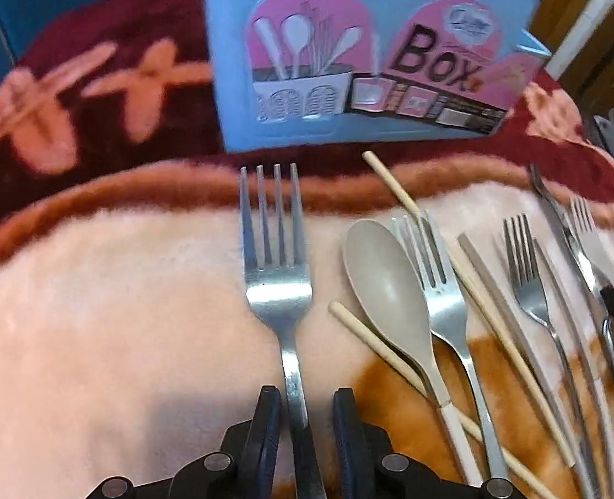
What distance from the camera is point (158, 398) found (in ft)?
0.354

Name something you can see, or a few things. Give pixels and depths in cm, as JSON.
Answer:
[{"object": "beige spoon", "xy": [389, 290], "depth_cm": 13.1}, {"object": "light blue utensil box", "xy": [362, 48], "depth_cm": 12.5}, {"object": "steel fork", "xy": [287, 312], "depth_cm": 12.5}]

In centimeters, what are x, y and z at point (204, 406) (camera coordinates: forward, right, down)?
(10.9, -3.7, 5.5)

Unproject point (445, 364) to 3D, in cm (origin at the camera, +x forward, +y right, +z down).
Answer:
(12.6, 5.7, 4.6)

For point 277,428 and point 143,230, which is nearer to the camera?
point 277,428

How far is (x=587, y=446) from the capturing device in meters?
0.110

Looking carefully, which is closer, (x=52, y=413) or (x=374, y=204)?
(x=52, y=413)

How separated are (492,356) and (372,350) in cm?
5.8

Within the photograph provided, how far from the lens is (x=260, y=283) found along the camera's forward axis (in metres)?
0.129

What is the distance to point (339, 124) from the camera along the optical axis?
16.3cm

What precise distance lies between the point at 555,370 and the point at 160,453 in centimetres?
18.4

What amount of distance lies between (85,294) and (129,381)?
0.042 m

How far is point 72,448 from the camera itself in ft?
0.305

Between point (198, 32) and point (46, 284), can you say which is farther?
point (198, 32)

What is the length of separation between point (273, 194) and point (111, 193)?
78 mm

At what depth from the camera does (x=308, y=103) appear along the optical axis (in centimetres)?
14.8

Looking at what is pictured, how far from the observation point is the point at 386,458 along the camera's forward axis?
70 mm

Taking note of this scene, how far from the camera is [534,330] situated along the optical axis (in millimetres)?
138
